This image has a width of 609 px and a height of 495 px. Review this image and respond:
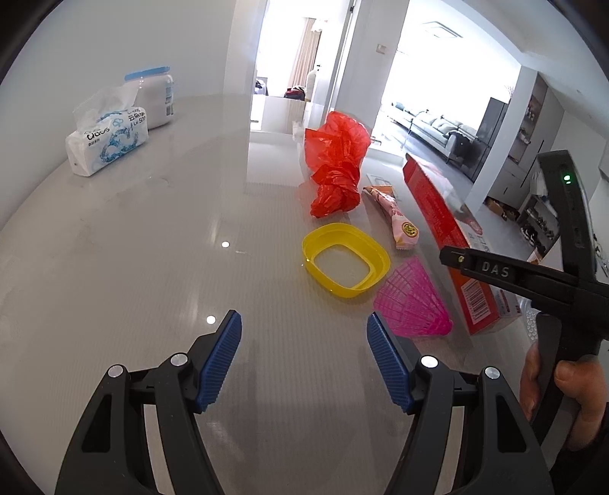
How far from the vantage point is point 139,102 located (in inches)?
13.49

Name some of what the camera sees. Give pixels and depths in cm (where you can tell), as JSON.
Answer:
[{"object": "crumpled red plastic bag", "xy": [337, 167], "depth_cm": 25.4}, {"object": "pink snack wrapper", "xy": [396, 219], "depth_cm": 24.5}, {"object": "yellow plastic ring", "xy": [345, 261]}, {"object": "blue lid", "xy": [148, 73]}, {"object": "tissue pack", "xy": [106, 138]}]

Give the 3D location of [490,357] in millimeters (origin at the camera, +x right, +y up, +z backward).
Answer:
(188, -104, -163)

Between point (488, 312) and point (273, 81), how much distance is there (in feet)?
19.389

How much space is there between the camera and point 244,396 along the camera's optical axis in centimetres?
12.2

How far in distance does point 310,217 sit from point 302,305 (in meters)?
0.114

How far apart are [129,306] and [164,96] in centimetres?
52.2

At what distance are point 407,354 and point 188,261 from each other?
7.11 inches

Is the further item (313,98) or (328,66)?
(313,98)

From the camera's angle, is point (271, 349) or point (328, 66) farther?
point (328, 66)

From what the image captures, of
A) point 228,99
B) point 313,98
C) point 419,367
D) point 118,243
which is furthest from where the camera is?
point 313,98

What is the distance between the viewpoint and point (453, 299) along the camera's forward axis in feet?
0.692

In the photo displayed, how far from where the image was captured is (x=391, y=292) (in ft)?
0.669

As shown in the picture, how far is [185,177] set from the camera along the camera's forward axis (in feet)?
0.912

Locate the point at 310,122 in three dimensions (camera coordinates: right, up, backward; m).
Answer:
(0.017, 0.374, -0.584)

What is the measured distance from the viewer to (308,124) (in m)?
0.561

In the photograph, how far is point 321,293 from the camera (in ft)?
0.623

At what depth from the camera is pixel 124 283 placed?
0.154 m
